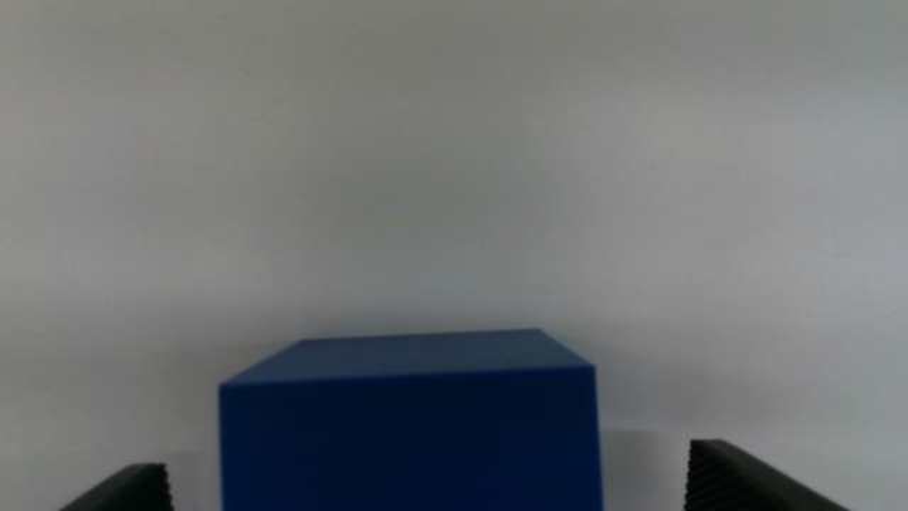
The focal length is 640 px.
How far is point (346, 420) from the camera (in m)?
0.11
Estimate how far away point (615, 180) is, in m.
0.14
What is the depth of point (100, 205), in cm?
13.8
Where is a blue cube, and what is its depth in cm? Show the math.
Pixel: (412, 423)
Edge pixels: (220, 420), (598, 420)
Span in pixels = 598 − 220 = 378 px
Real span ≈ 6.3 cm
Depth = focal length × real span / span in pixels = 640 × 6.3 / 378 = 10.7 cm
